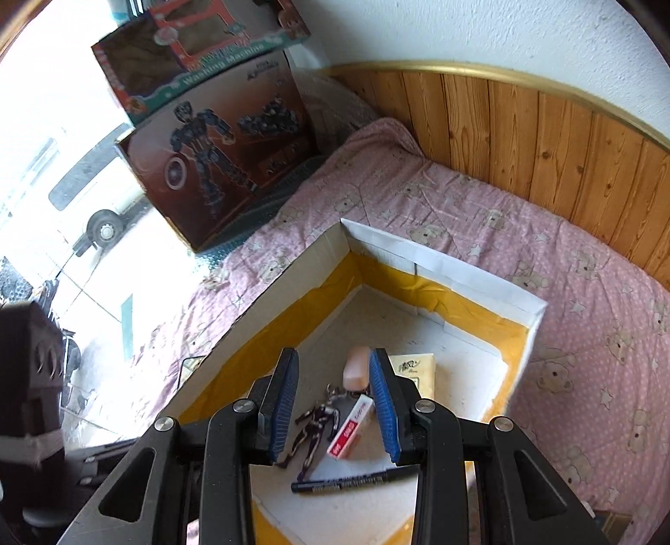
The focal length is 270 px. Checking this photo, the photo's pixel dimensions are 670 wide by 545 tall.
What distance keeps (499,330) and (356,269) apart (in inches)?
7.30

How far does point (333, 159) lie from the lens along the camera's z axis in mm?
547

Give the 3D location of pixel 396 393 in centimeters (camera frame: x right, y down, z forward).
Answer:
(2.1, 4.1, 8.2)

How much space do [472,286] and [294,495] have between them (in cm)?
27.8

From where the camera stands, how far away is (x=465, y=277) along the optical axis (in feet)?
0.685

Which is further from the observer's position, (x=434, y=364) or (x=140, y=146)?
(x=140, y=146)

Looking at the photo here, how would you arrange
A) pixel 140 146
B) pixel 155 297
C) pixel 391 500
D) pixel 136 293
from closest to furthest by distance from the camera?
pixel 391 500, pixel 140 146, pixel 155 297, pixel 136 293

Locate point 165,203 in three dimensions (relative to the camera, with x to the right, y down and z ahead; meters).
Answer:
(-0.352, -0.148, 0.465)

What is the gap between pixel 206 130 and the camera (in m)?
0.467

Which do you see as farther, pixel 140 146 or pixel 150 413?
pixel 140 146

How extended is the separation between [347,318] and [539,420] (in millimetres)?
270

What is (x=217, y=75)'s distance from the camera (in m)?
0.417

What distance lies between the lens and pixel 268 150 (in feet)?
1.984

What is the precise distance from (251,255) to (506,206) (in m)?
0.471

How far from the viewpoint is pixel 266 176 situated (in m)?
0.631

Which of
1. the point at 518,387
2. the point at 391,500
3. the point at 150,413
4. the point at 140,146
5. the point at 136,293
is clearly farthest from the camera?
the point at 136,293

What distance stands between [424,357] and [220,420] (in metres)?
0.230

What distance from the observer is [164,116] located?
1.250 feet

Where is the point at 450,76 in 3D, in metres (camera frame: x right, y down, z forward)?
(0.202, -0.345, 0.345)

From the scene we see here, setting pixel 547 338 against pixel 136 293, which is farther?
pixel 136 293

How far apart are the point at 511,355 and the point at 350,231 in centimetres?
21.3

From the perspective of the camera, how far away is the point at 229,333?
0.224 m

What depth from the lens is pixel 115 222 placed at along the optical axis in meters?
3.399
